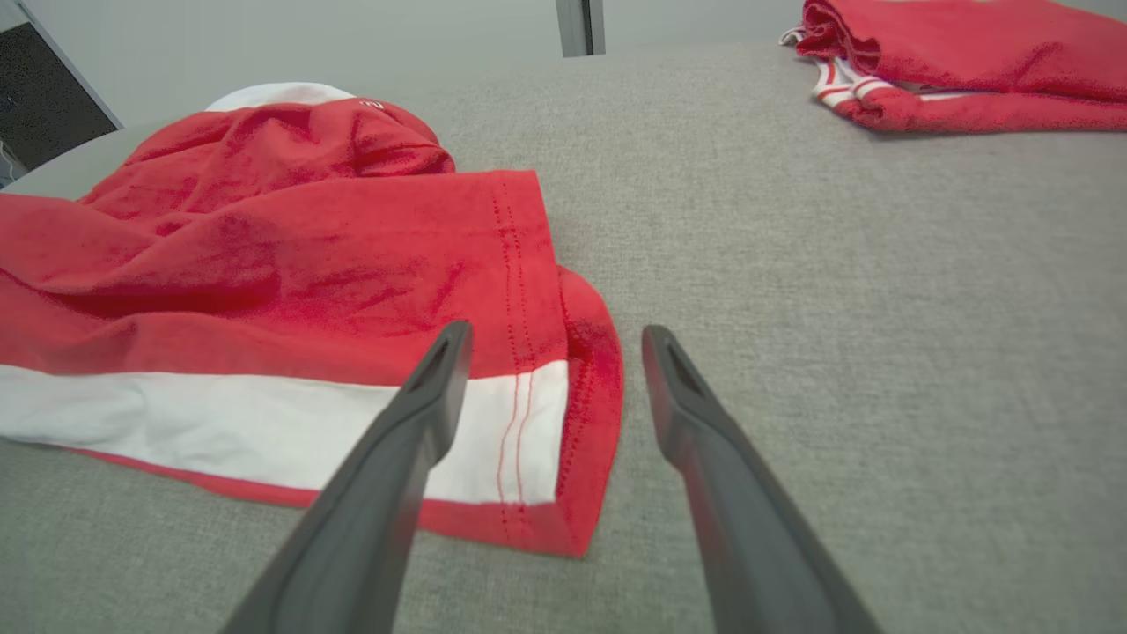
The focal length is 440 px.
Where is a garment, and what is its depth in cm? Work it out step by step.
Pixel: (232, 296)
Endpoints: (275, 503), (348, 97)
Span in the image = √((348 - 275)² + (503 - 97)²) = 413 px
Real span ≈ 15.9 cm
Distance from the camera = focal length × real span / span in the image = 440 × 15.9 / 413 = 16.9 cm
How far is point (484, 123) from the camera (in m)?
0.274
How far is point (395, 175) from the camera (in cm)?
17.8
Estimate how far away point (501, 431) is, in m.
0.119
